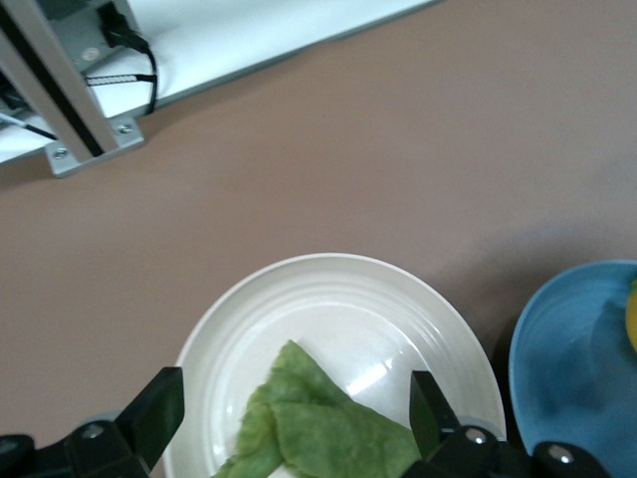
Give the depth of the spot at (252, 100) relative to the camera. 382 millimeters or so.
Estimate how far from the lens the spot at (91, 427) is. 105 millimeters.
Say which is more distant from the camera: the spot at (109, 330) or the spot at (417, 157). The spot at (417, 157) is more distant.
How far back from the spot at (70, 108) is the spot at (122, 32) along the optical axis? 109 millimeters.
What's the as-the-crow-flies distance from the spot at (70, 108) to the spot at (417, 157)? Somewhere around 283 millimeters.
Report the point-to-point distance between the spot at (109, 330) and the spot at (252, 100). My estimate is 246 millimeters.
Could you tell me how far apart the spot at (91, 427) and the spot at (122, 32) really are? roughly 421 millimeters
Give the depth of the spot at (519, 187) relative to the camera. Around 334 millimeters.
